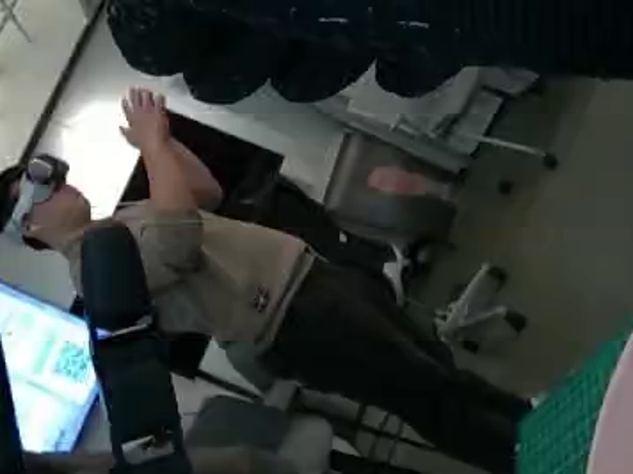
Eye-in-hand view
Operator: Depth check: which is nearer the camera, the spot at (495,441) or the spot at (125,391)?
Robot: The spot at (125,391) is closer to the camera.
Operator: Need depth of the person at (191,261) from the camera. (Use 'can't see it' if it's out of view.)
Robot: Estimated at 1.24 metres.
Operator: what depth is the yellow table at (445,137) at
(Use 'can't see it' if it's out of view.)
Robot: can't see it
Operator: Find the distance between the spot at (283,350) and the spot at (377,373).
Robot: About 0.17 metres.
